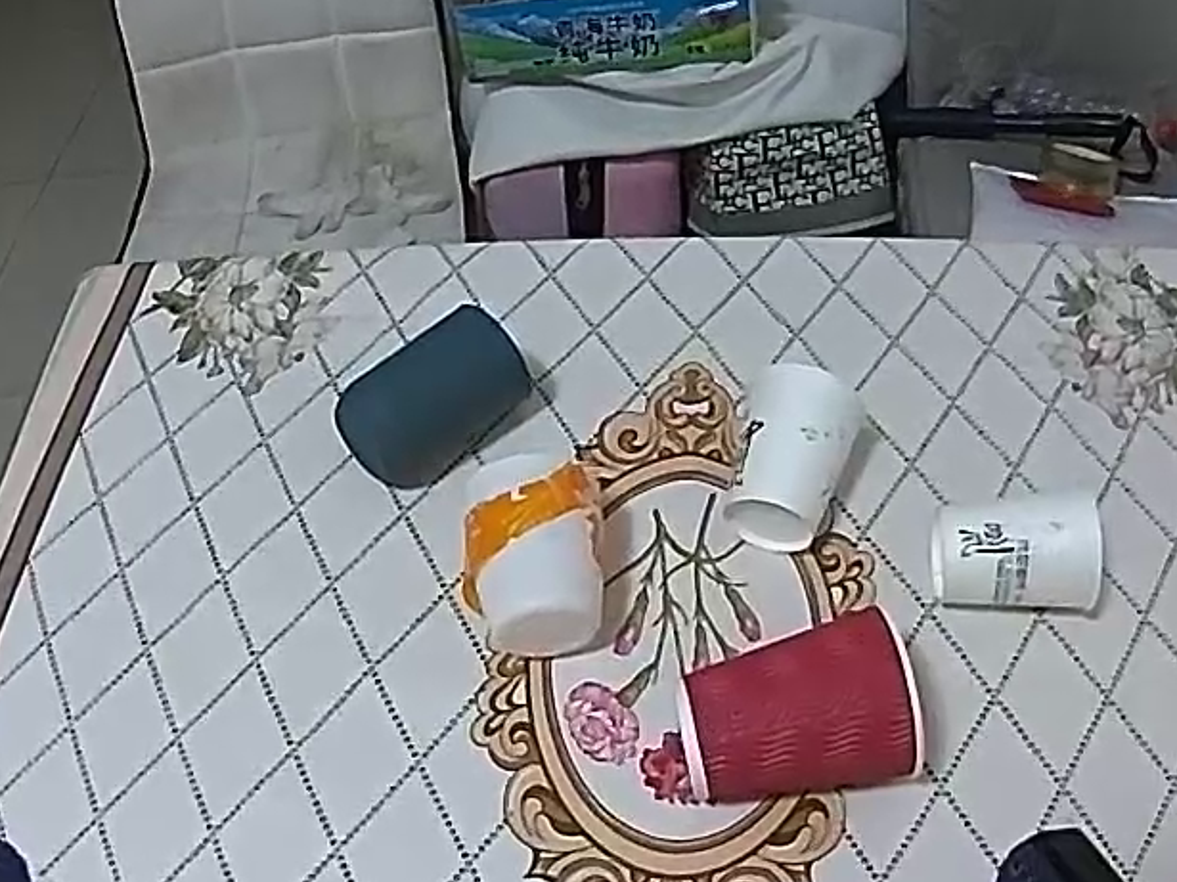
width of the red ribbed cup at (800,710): 10.5 cm
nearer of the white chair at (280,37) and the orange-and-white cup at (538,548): The orange-and-white cup
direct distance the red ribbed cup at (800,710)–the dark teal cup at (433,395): 29.0 cm
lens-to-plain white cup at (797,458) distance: 64.0 cm
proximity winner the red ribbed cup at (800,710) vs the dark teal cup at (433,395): The red ribbed cup
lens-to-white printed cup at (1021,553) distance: 58.7 cm
